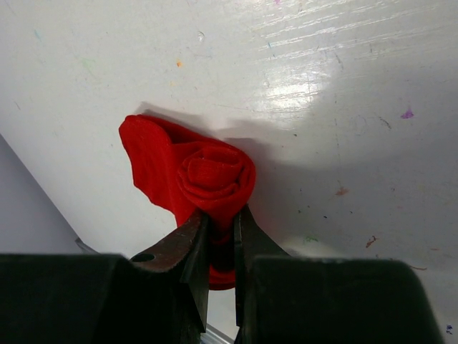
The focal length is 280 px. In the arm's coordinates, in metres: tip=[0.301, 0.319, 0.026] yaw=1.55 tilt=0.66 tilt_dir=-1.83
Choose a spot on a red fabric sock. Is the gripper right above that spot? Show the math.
Red fabric sock: pixel (187, 171)
Spot straight below the gripper: (240, 190)
Offset right in the picture ≈ -0.015 m
Offset up in the picture ≈ 0.022 m
Picture right, in the arm's axes = (cos(yaw), sin(yaw)) = (cos(1.55), sin(1.55)) = (0.021, 1.000)
Picture up, in the arm's axes = (-sin(yaw), cos(yaw)) = (-1.000, 0.021)
Move = offset right × picture right + offset up × picture up = -0.015 × (0.021, 1.000) + 0.022 × (-1.000, 0.021) = (-0.022, -0.015) m
New position = tip + move = (0.301, 0.319) + (-0.022, -0.015) = (0.279, 0.304) m
Length of the move = √((-0.022)² + (-0.015)²) = 0.027 m
Lined up (within 0.02 m)? 0.027 ≥ 0.02, so no
